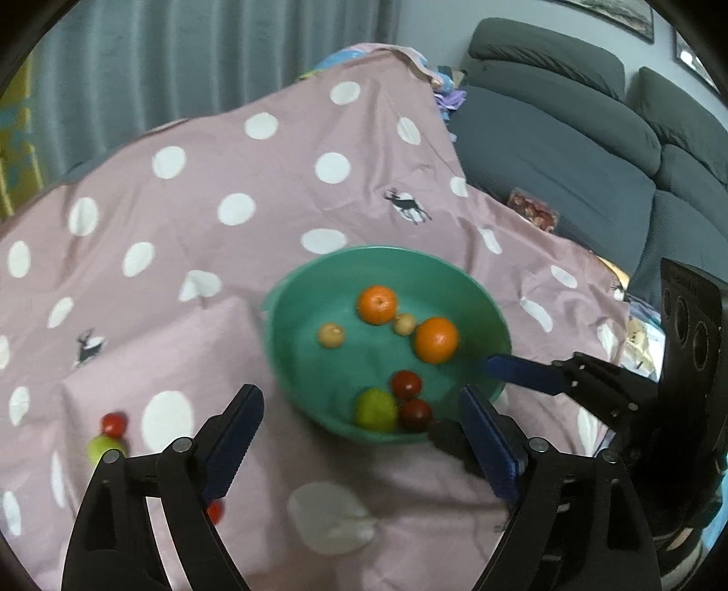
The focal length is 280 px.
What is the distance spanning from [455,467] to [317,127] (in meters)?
0.61

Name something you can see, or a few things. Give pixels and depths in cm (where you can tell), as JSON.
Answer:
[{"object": "cloth", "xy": [204, 181], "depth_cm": 42.6}, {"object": "grey sofa", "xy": [568, 150], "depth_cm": 48.9}, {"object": "patterned packet", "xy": [532, 211], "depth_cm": 50.5}, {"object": "green fruit", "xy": [376, 409], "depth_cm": 21.7}, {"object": "green bowl", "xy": [455, 277], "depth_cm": 28.0}, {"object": "red tomato", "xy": [113, 424]}]

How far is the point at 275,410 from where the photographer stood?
21.4 cm

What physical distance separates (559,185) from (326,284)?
60.8 cm

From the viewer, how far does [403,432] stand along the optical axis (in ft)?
0.74

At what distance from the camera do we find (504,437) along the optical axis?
0.07 m

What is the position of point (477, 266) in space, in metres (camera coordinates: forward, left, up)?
(0.410, -0.181, 0.070)

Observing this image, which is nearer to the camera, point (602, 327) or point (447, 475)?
point (447, 475)

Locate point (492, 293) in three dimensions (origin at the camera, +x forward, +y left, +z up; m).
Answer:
(0.385, -0.195, 0.025)

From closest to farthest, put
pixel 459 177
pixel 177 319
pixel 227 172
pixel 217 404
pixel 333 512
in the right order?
pixel 333 512 → pixel 217 404 → pixel 177 319 → pixel 227 172 → pixel 459 177

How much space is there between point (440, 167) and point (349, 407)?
55.5cm

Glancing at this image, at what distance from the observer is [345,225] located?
0.46 meters

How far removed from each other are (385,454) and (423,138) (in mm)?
604

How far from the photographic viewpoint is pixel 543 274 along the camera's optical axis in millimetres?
449

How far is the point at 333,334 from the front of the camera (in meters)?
0.28

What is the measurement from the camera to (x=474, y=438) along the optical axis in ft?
0.29

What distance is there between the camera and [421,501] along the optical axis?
0.18 metres

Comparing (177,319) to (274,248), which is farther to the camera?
(274,248)
